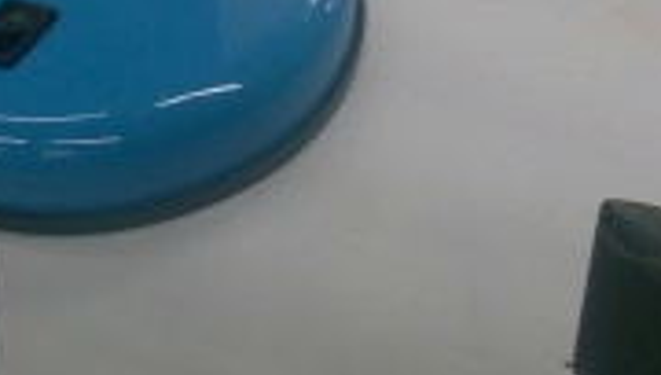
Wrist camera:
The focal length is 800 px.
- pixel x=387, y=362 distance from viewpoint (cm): 16
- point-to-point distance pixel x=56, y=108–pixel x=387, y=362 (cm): 9
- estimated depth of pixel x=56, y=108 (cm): 17
